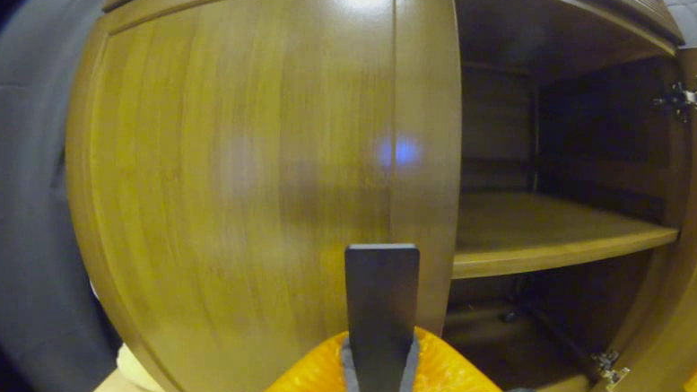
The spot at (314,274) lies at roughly 0.160 m from the camera.
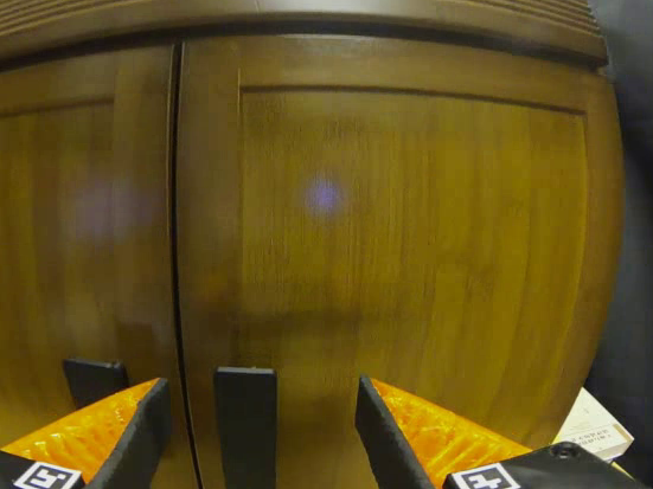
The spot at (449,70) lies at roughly 0.173 m from the camera.
